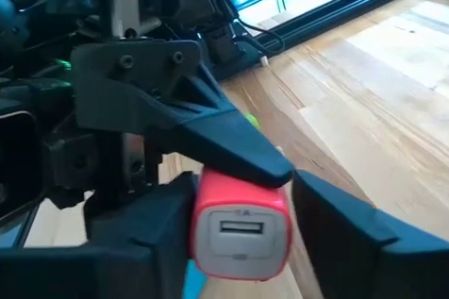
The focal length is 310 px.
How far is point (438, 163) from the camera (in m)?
0.267
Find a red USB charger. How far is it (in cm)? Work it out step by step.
Pixel: (242, 222)
Edge pixels: (192, 218), (290, 237)
Span in the image = √((290 - 192)² + (237 - 218)²) = 100 px
True span ≈ 2.7 cm
Distance = focal length · true span / span in the image = 310 · 2.7 / 100 = 8.4 cm
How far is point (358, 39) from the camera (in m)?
0.474
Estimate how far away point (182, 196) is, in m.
0.084
